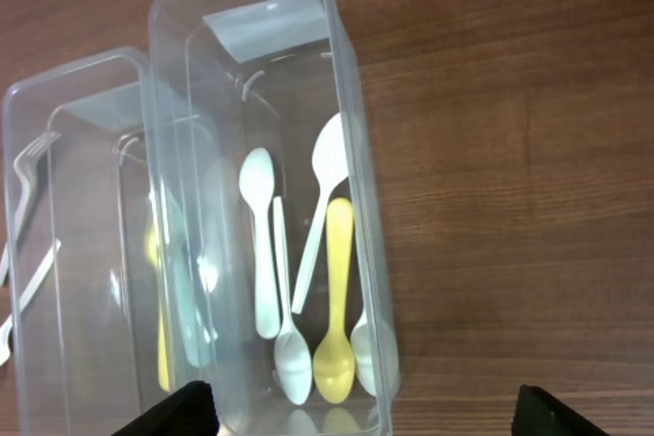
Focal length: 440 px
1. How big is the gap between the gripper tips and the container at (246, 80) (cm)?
About 36.2 centimeters straight-line.
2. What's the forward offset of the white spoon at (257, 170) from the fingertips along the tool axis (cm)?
Approx. 29.4 centimeters.
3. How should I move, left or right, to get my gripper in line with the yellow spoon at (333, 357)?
Left!
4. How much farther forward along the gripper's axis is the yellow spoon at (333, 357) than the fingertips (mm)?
Estimated 201 millimeters.
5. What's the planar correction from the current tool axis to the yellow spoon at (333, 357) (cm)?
Move 2.5 centimeters left and 15.1 centimeters down.
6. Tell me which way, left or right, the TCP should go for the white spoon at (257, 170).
I'd say left.
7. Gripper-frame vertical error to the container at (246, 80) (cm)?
The up/down offset of the container at (246, 80) from the tool axis, in the gripper's own frame, is 4.0 centimeters up.
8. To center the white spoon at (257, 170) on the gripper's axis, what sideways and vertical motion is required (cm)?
The gripper should go 9.3 centimeters left and 2.8 centimeters down.
